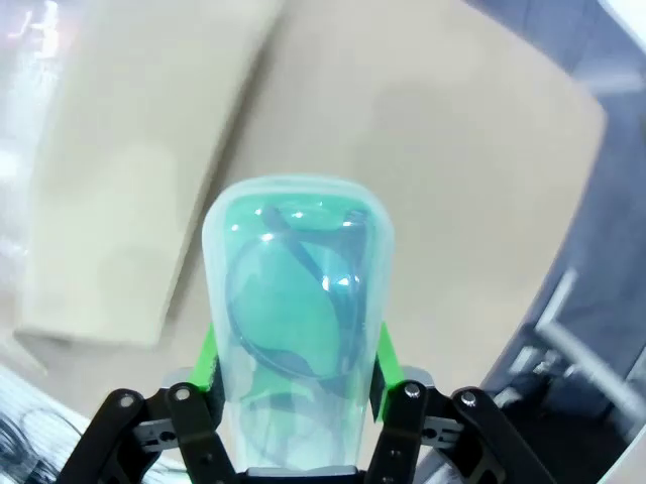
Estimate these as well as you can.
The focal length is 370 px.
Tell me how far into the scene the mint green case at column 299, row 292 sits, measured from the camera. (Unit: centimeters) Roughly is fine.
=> roughly 12 centimeters
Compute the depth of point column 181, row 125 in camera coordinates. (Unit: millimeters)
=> roughly 234 millimeters
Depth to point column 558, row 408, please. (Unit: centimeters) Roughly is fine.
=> roughly 135 centimeters
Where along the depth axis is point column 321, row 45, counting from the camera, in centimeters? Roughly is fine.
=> roughly 27 centimeters
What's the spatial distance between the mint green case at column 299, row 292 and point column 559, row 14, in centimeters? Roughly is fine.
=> roughly 147 centimeters
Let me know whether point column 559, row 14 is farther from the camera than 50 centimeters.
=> yes
